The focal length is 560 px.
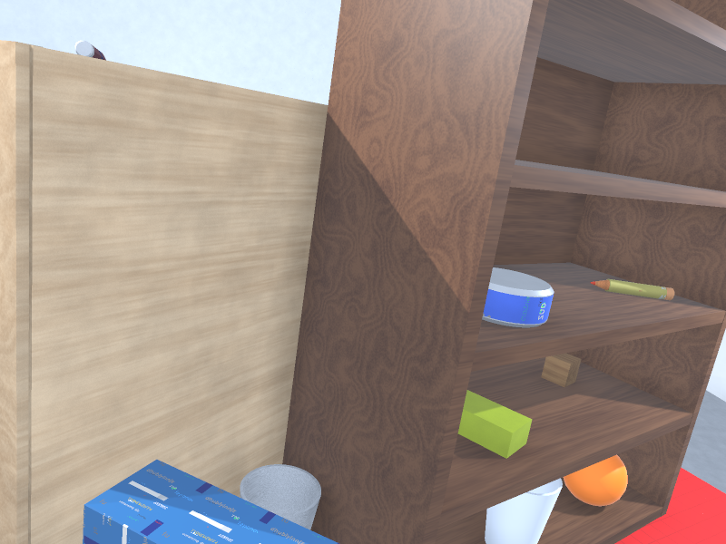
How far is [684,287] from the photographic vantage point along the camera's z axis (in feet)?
2.398

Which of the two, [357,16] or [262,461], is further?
[262,461]

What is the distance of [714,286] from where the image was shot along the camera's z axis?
2.305 feet

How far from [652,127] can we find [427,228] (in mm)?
494

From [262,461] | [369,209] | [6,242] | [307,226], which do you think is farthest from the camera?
[262,461]

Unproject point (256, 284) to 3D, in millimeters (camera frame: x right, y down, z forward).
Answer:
(-102, 12, 537)

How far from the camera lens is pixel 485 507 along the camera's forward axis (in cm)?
49.5

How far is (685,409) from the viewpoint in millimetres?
734

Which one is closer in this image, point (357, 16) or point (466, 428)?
point (357, 16)

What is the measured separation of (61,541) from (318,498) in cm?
22.2

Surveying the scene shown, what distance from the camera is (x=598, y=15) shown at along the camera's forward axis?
0.460 meters

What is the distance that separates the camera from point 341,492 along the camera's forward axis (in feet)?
1.784

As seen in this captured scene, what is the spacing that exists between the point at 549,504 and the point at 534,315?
0.233m

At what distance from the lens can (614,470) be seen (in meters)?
0.713

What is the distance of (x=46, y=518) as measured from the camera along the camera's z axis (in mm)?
406

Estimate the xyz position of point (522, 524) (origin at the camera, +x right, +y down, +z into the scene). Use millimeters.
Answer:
(169, 268, 598)

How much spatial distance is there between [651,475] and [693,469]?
2042 millimetres

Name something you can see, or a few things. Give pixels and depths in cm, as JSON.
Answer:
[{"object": "marker", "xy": [635, 289], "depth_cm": 69.4}, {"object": "cube", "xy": [561, 369], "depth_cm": 74.9}, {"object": "pencil", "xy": [88, 50], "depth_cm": 36.6}, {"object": "block", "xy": [493, 425], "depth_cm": 55.9}]
